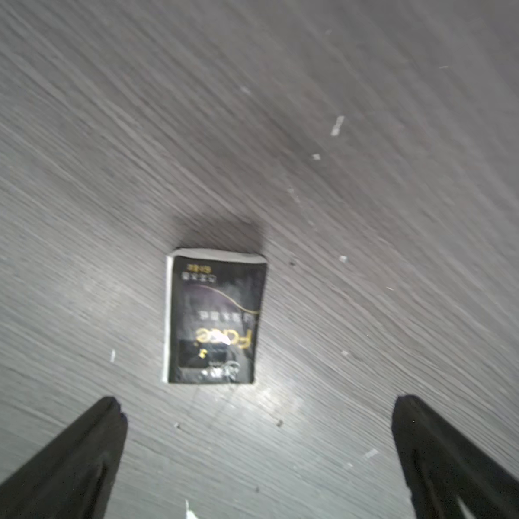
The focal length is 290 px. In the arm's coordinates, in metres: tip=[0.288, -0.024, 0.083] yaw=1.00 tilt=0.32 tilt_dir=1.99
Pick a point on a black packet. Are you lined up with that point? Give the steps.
Black packet: at (216, 318)
Going straight down, the gripper lands at: (234, 340)
Gap right in the image ≈ -0.009 m
Gap up in the image ≈ 0.011 m
Image right, in the arm's axes = (cos(yaw), sin(yaw)) = (cos(1.00), sin(1.00)) = (0.540, 0.841)
Image up, in the arm's axes = (-sin(yaw), cos(yaw)) = (-0.841, 0.540)
Move = gap right · image right + gap up · image up = -0.009 · (0.540, 0.841) + 0.011 · (-0.841, 0.540) = (-0.014, -0.002) m
New position = tip + move = (0.288, -0.024) + (-0.014, -0.002) = (0.274, -0.026) m
Distance to move = √((-0.014)² + (-0.002)²) = 0.014 m
Lined up (within 0.02 m)? 0.014 < 0.02, so yes
